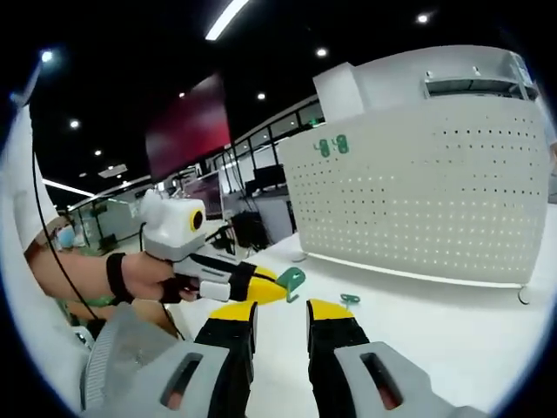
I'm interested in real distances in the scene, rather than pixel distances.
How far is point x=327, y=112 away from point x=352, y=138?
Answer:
~2664mm
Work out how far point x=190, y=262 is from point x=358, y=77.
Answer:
~3161mm
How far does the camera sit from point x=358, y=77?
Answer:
~2064mm
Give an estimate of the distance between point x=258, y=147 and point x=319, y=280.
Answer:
~5117mm
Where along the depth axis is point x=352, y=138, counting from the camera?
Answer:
~354mm
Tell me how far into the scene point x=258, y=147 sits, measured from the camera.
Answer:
~5039mm
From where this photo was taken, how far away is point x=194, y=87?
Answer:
~605mm
